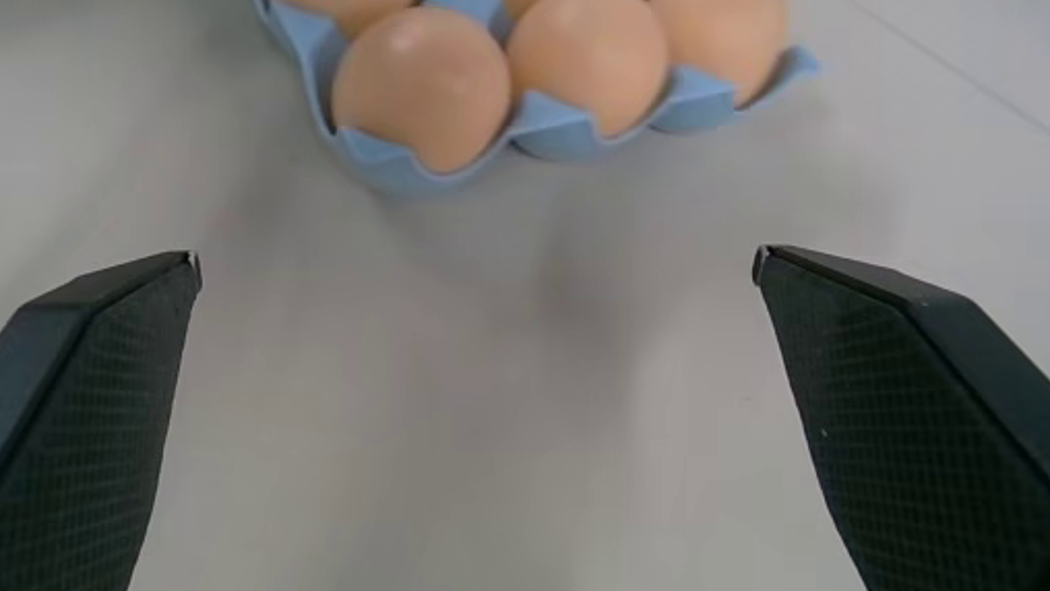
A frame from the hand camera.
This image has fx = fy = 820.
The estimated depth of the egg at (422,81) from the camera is 18 centimetres.
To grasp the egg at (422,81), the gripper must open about 4 centimetres.
